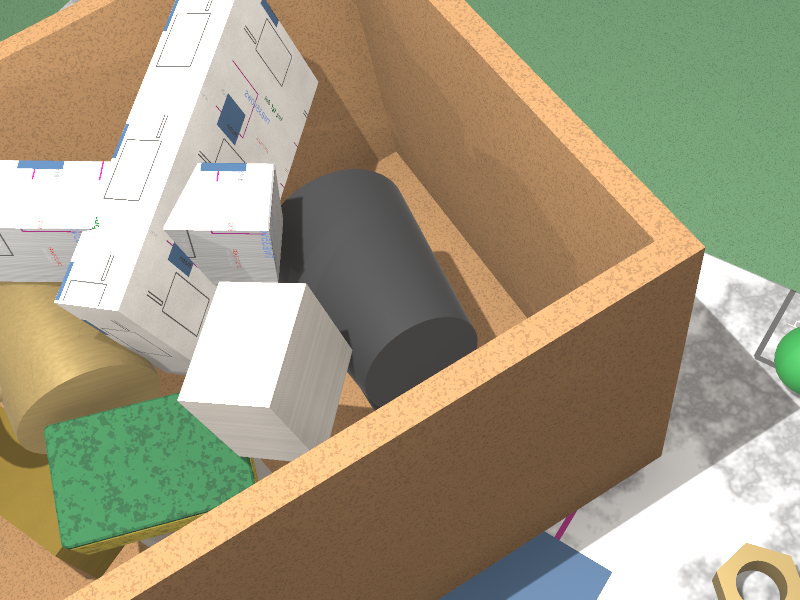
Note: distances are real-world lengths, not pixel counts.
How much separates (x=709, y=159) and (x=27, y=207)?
1.544 metres

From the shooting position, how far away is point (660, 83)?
185.5 centimetres

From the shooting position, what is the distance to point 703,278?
1.908ft

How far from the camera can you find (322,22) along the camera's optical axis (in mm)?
550

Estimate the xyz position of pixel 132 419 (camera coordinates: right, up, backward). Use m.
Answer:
(-0.127, -0.057, -0.437)

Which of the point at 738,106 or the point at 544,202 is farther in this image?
the point at 738,106

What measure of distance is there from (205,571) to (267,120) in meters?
0.246

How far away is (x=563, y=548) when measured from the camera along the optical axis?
1.683 ft

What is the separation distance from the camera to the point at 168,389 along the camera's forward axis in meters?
0.603

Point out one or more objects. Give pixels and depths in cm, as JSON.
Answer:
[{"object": "block", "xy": [267, 370], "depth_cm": 36.7}, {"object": "box", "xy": [176, 124], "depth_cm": 42.2}]

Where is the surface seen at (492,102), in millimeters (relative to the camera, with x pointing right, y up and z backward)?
(43, 92, -428)

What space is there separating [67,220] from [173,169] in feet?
0.172

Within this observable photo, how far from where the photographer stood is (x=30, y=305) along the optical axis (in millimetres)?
447

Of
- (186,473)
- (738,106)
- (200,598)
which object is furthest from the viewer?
(738,106)

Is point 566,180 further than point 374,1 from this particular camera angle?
No

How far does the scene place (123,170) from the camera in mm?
421

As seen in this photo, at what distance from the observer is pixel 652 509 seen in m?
0.515

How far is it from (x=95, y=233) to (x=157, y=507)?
0.420 feet
